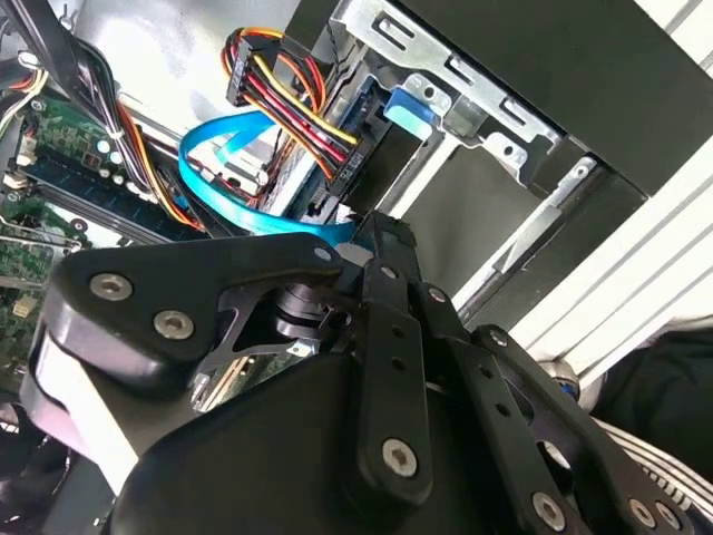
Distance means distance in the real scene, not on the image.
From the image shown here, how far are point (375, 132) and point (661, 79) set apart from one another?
0.288ft

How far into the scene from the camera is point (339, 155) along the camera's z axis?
15.3 cm

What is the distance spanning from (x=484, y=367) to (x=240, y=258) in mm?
57

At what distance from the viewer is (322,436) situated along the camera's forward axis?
6.9cm

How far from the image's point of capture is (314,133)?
153 millimetres

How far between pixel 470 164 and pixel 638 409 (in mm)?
675

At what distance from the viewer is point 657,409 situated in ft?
2.311

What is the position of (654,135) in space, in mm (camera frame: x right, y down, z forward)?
(95, -41, 139)

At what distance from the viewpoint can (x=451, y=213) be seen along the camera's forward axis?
0.847 ft

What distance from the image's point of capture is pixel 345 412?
2.91 inches

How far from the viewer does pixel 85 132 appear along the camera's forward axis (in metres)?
0.282

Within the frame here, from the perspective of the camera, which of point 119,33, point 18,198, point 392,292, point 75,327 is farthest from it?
point 18,198

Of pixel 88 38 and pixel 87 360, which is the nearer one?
pixel 87 360

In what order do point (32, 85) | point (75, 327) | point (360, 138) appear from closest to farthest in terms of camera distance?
1. point (75, 327)
2. point (360, 138)
3. point (32, 85)

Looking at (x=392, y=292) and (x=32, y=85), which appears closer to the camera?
(x=392, y=292)

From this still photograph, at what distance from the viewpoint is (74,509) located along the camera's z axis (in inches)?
12.55

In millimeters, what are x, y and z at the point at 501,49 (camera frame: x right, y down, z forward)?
(41, -61, 123)

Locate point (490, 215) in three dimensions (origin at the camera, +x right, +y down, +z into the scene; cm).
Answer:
(6.4, -2.3, 20.7)

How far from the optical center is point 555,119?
13.5 centimetres

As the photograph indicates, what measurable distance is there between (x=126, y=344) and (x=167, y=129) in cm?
27.4

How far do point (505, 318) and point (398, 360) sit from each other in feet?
0.349

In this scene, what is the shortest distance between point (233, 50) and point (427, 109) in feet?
0.235

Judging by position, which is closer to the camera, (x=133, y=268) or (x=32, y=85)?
(x=133, y=268)
